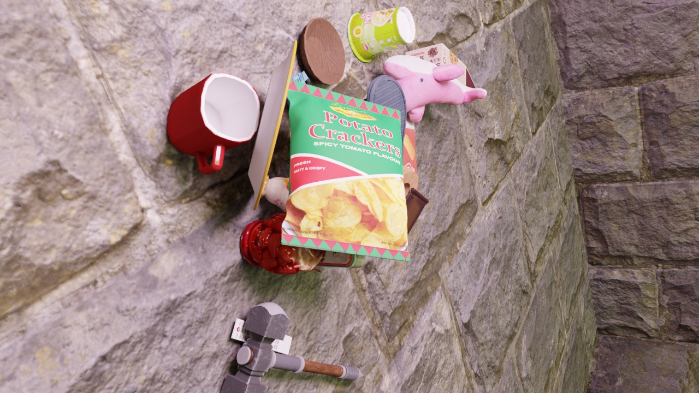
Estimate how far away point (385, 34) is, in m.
0.944
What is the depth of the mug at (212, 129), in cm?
62.7
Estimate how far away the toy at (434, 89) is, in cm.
107.4
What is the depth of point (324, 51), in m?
0.869
